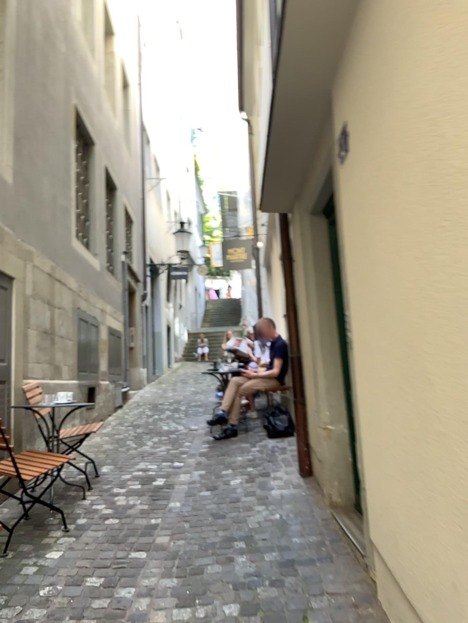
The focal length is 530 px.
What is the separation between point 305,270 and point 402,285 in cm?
228

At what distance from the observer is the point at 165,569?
279cm

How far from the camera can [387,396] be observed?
1958mm

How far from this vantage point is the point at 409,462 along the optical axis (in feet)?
5.67

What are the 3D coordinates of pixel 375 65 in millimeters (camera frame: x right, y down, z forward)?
(506, -880, 1893)

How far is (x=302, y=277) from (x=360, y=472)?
5.93 feet

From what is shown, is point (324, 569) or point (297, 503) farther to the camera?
point (297, 503)

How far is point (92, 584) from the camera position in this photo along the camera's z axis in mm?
2664

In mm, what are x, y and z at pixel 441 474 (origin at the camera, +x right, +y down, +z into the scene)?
(570, 457, 1453)

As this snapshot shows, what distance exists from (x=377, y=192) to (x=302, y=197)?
7.27 feet

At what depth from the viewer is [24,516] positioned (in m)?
3.54

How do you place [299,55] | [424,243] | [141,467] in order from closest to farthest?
[424,243] < [299,55] < [141,467]

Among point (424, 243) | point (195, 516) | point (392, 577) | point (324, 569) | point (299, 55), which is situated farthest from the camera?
point (195, 516)

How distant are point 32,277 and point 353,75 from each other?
352 cm

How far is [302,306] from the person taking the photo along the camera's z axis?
4008 millimetres

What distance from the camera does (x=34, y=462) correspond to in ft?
10.7

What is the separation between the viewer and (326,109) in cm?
274

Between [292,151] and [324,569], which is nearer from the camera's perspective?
[324,569]

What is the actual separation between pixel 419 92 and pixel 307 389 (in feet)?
8.98

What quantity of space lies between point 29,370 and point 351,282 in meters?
3.28

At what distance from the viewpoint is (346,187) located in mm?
2486

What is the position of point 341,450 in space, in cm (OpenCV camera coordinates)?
(70, 92, 344)

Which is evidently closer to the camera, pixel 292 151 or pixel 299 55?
pixel 299 55
